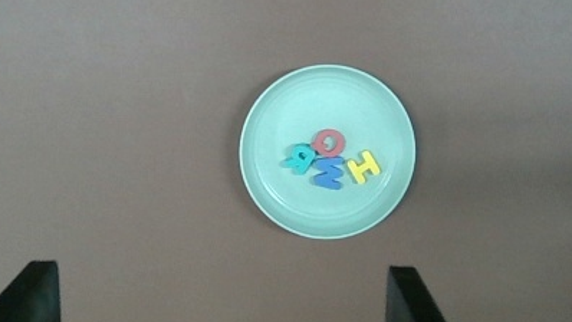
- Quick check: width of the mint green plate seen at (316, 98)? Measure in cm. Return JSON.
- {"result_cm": 19.7}
